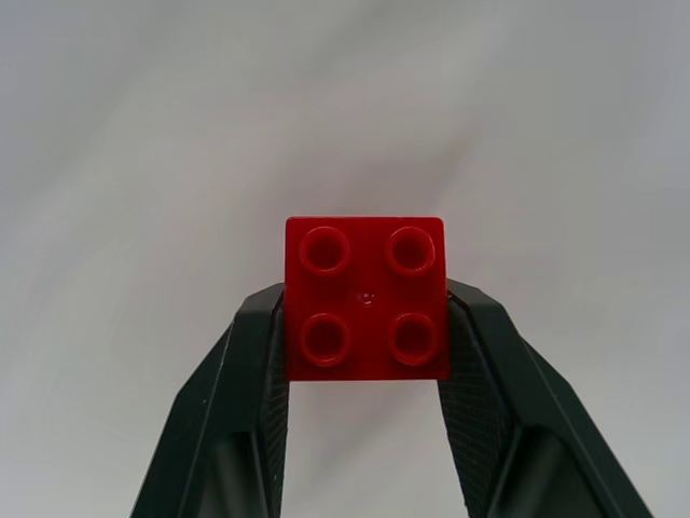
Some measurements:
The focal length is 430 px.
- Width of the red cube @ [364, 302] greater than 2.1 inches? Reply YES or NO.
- NO
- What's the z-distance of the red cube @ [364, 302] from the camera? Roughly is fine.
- around 8 centimeters
